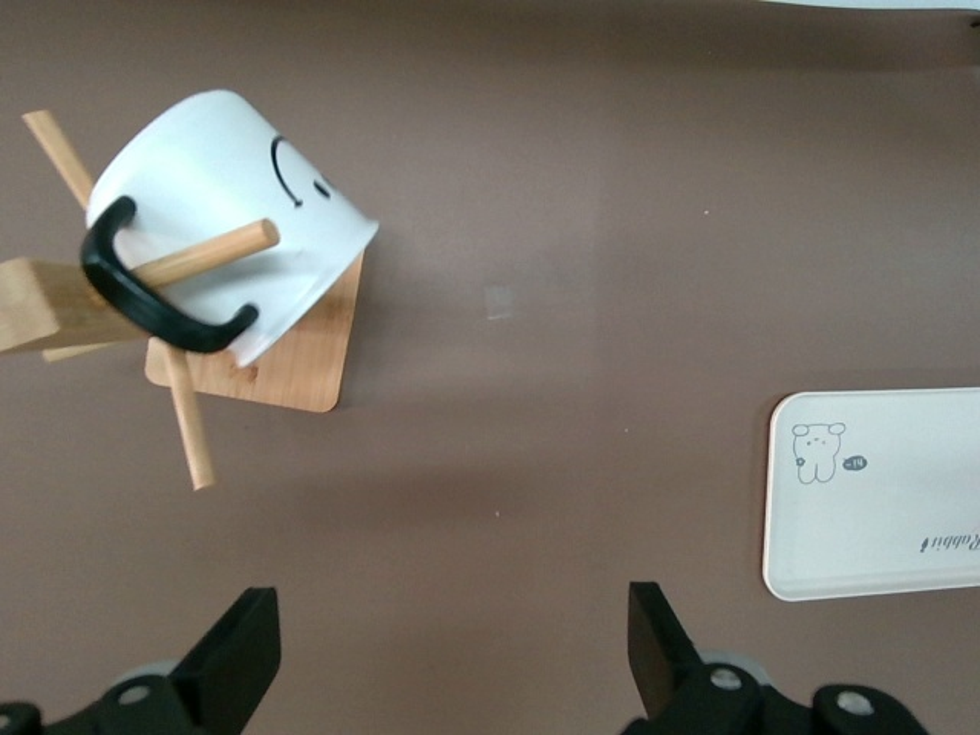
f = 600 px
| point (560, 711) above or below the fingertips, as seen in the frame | Below. |
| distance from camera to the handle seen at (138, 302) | 0.20 m. |
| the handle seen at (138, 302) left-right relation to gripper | Left. |
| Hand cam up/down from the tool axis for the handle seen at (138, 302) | Up. |
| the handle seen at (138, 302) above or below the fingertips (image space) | Above. |
